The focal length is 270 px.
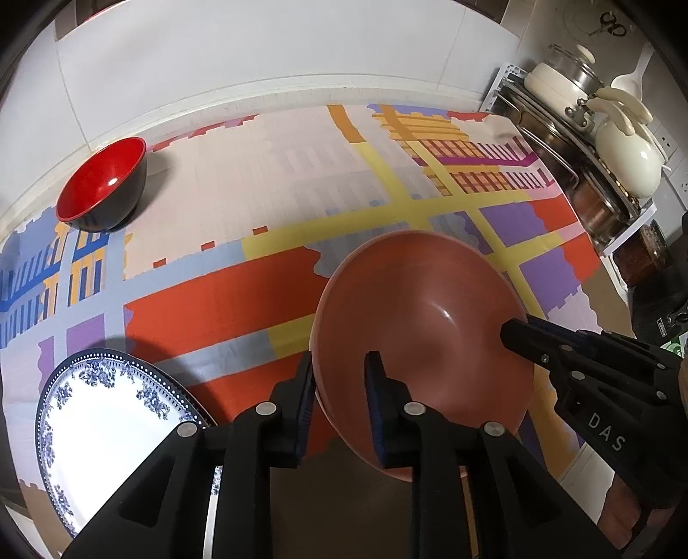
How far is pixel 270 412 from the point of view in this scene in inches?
2.89

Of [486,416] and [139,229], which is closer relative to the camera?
[486,416]

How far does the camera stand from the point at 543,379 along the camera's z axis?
0.617 ft

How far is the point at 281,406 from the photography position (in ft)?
0.263

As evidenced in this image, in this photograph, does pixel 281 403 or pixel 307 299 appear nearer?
pixel 281 403

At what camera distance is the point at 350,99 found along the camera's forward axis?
317mm

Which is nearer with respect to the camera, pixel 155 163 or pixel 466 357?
pixel 466 357

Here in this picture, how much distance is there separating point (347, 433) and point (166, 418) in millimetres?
113

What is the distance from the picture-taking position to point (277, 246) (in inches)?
8.34

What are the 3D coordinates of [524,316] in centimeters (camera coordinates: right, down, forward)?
(10.8, 1.4, 12.8)

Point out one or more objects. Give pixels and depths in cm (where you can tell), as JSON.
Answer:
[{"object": "blue-and-white plate", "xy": [107, 422]}, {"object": "wide terracotta bowl", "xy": [422, 310], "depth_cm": 16.2}]

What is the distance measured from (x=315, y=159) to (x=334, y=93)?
14.5cm

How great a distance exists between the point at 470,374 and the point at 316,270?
0.448 ft

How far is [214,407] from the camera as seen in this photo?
0.494ft

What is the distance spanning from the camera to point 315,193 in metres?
0.244

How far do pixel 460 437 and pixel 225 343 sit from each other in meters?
0.159

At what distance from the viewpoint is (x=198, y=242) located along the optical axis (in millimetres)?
204

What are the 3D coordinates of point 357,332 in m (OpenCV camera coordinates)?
(0.009, 0.022, 0.146)
